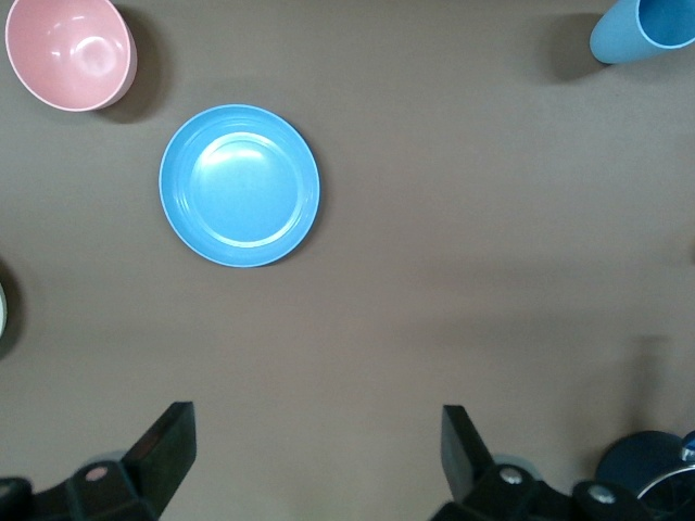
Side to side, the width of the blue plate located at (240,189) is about 0.198 meters.
